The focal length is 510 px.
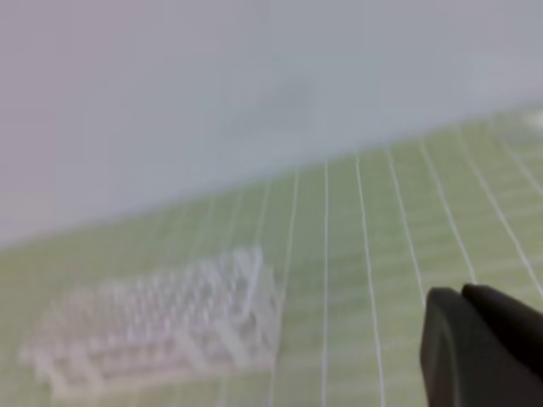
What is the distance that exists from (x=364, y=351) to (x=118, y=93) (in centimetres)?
54.9

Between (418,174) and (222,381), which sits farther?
(418,174)

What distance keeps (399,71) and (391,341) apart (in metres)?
0.43

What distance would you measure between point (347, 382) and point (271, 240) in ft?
0.86

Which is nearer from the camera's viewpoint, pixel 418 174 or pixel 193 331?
pixel 193 331

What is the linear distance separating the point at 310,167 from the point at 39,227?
512mm

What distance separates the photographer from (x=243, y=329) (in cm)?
46.1

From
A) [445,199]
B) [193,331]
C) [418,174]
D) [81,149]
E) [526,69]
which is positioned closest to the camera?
[193,331]

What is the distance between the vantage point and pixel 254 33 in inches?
28.42

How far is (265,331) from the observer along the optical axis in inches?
18.41

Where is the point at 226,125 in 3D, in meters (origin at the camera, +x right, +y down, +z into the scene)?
(-0.056, -0.143, 0.803)

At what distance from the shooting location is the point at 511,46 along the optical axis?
27.80 inches

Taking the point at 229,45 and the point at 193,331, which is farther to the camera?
the point at 229,45

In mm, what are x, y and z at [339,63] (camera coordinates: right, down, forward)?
(109, -220, 735)

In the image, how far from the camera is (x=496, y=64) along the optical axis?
2.367ft

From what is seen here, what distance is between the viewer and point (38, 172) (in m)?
0.88

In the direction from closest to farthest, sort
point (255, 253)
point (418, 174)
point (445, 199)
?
point (255, 253) < point (445, 199) < point (418, 174)

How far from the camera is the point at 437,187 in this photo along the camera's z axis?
628 mm

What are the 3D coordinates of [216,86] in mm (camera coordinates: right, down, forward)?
(-68, -195, 769)

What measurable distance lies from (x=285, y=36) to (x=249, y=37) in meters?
0.05

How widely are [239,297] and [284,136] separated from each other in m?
0.40

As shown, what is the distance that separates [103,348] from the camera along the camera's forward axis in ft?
1.58

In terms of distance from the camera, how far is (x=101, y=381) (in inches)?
20.16
